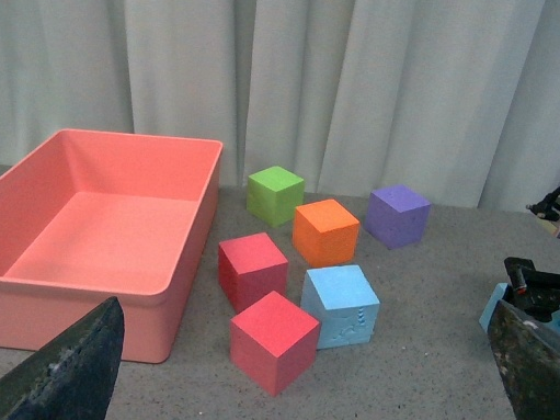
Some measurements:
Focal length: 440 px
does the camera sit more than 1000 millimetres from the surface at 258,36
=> No
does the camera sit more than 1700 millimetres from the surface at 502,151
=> No
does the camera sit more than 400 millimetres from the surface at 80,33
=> Yes
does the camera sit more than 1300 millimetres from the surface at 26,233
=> No
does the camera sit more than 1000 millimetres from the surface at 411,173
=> No
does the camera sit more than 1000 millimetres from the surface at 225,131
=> No
